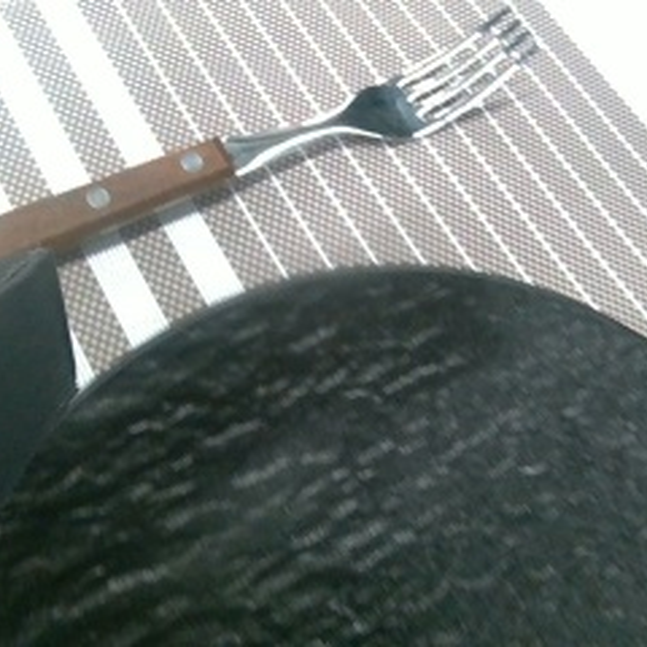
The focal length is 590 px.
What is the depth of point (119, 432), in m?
0.126
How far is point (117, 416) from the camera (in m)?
0.126
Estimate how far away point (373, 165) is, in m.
0.181
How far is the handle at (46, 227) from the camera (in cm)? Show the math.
True size ≈ 1.3 cm
Opposite edges: (37, 203), (54, 248)
Size in the image = √((54 - 37)² + (248 - 203)²) = 48 px
Depth = focal length · true size / size in the image = 590 · 1.3 / 48 = 16.0 cm
